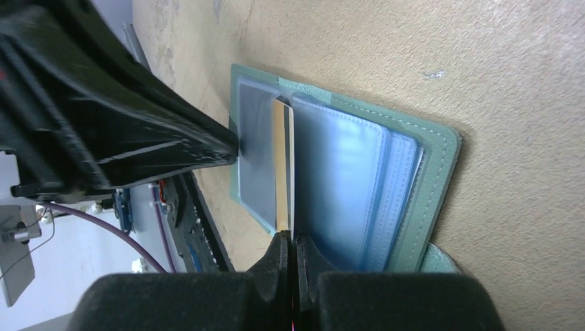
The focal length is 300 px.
1. nearer the camera? the point at column 178, row 18 or the point at column 392, row 85
The point at column 392, row 85.
2. Now determine: the point at column 144, row 158 or the point at column 342, row 156, which is farther from the camera?
The point at column 144, row 158.
3. please estimate depth for the point at column 99, row 90
Use cm.
14.6 centimetres.
4. depth of the point at column 3, row 203
Use cm.
32.6 centimetres.
5. Under 6 centimetres from the camera, the point at column 101, row 85?
Nope.
6. Estimate the real-world distance between the point at column 99, row 90 and the point at column 342, row 156. Use cm.
12.3 centimetres.
